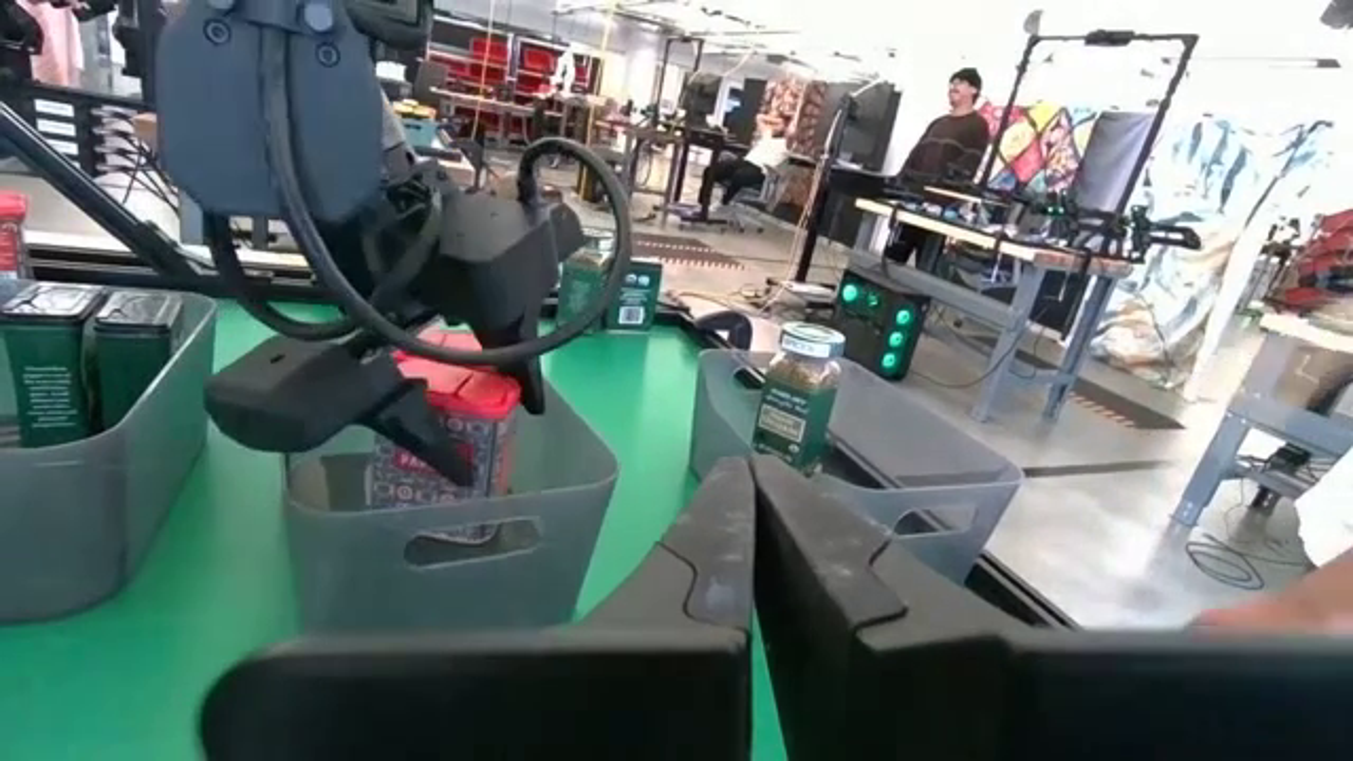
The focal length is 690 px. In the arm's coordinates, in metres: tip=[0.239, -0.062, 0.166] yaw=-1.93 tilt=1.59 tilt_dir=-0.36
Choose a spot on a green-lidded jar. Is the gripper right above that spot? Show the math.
Green-lidded jar: at (800, 396)
Where the gripper would land: below the picture
Error right in the picture ~ 0.101 m
Error up in the picture ~ 0.354 m
Picture right, in the arm's axes = (cos(yaw), sin(yaw)) = (cos(-1.93), sin(-1.93)) = (-0.352, -0.936)
Picture up, in the arm's axes = (-sin(yaw), cos(yaw)) = (0.936, -0.352)
Move = error right * picture right + error up * picture up = 0.101 * (-0.352, -0.936) + 0.354 * (0.936, -0.352) = (0.296, -0.219) m
Goal = tip + move = (0.239, -0.062) + (0.296, -0.219) = (0.535, -0.281) m
Distance to move = sqrt(0.296**2 + (-0.219)**2) = 0.368 m
Lined up (within 0.02 m)? 0.368 >= 0.02, so no
